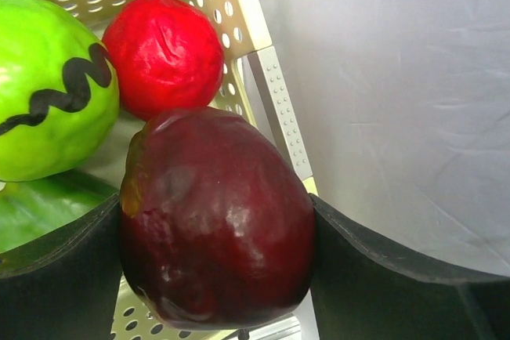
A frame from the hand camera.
<question>Moving the center of a region of interest from the red ball over to the green fruit near x=6, y=90, is the horizontal move to the left or right?</question>
<answer>left</answer>
<question>Using pixel coordinates with the origin at the top-left corner, does the red ball have a larger x value than the green fruit near x=6, y=90?</question>
<answer>yes</answer>
<question>With two side-by-side cameras at this spot, which would have the smaller pixel offset between views: the red ball or the dark red fruit near x=217, y=191?</question>
<answer>the red ball</answer>
<question>Would the dark red fruit near x=217, y=191 need a longer hook than the red ball to pull it in to the camera?</question>
<answer>no</answer>
